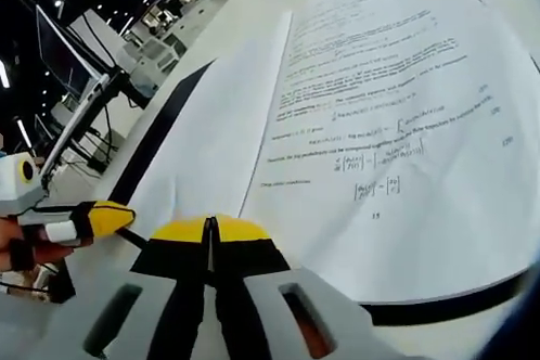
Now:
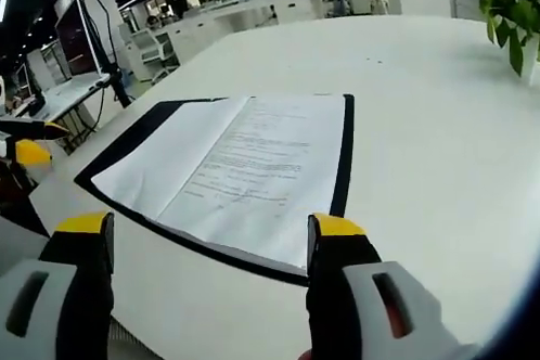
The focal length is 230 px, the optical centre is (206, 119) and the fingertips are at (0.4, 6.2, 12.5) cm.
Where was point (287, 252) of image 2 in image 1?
out of view
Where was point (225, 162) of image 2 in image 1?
[316, 94]
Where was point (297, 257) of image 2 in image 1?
out of view
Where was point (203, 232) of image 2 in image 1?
[358, 270]
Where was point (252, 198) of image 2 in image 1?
[423, 135]
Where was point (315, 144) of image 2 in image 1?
[434, 8]
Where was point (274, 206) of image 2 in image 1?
[484, 123]
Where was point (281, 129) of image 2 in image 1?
[370, 14]
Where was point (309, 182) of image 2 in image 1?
[493, 51]
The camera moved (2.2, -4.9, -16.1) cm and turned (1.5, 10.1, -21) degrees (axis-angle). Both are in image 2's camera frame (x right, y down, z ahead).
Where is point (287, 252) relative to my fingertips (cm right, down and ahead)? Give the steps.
Same point in image 1: out of view, so can't triangulate
Depth by eye ≈ 16.5 cm
Right of the camera ≈ 7.0 cm
Down from the camera ≈ 11.4 cm
Offset = (right, down, depth) − fingertips = (7.0, 11.4, 16.5) − (0.4, 6.2, 12.5) = (6.6, 5.2, 4.0) cm
Between the fingers? no
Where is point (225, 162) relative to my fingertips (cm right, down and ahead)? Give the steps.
Same point in image 1: (316, 94)
Lens distortion: too large to triangulate
Depth by eye ≈ 31.0 cm
Right of the camera = (x − centre x) × depth / focal length = (225 − 206) × 31.0 / 230 = 2.6 cm
Down from the camera = (y − centre y) × depth / focal length = (162 − 119) × 31.0 / 230 = 5.8 cm
Offset = (right, down, depth) − fingertips = (2.6, 5.8, 31.0) − (0.4, 6.2, 12.5) = (2.2, -0.4, 18.5) cm
Between the fingers? no
